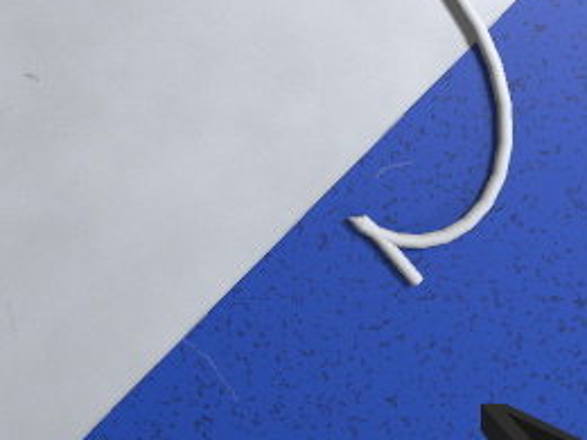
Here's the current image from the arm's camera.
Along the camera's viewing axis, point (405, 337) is 24.3 centimetres out.
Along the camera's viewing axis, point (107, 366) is 23.6 centimetres out.
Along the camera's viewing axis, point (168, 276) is 23.4 centimetres out.
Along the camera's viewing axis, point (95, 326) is 23.4 centimetres out.
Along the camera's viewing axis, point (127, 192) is 23.0 centimetres out.
